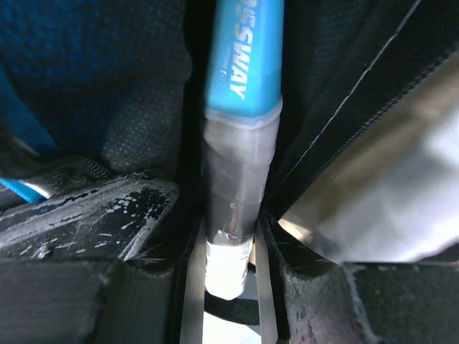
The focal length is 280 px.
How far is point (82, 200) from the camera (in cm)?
6.7
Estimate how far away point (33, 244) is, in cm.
6.7
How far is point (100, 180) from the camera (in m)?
0.069
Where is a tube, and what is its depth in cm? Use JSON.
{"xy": [242, 97], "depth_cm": 7.9}
